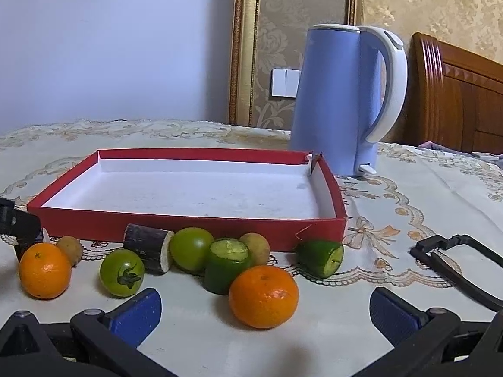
Which way does the green tomato at (122,270) slide in the picture if it's pulled toward the tall blue electric kettle, left or right? right
If this shot were displayed mirrored, like a selfie preview, is the green tomato at (122,270) on the right or left of the tall blue electric kettle? right
When rendering a z-buffer whose values increase with distance from the camera, which has the smaller value, the green tomato at (122,270) or the tall blue electric kettle? the green tomato
If both were identical tools, which would look smaller to this wrist camera, the tall blue electric kettle or the green tomato at (122,270)? the tall blue electric kettle
In pixel coordinates with the origin at the top-left and y increasing downward, which has the larger y value: the green tomato at (122,270) or the tall blue electric kettle? the green tomato
